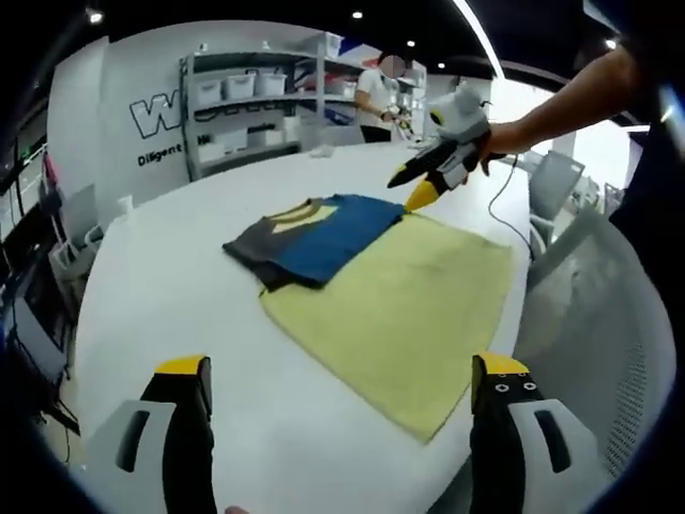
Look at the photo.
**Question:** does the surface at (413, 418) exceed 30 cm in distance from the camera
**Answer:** No

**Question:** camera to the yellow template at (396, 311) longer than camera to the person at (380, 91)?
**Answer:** No

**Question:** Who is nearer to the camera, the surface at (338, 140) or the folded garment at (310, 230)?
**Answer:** The folded garment at (310, 230)

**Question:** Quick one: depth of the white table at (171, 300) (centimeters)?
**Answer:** Approx. 24.7 cm

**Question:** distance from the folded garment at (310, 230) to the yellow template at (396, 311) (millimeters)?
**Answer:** Approx. 216 mm

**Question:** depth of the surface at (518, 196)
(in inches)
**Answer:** Approx. 26.4 in

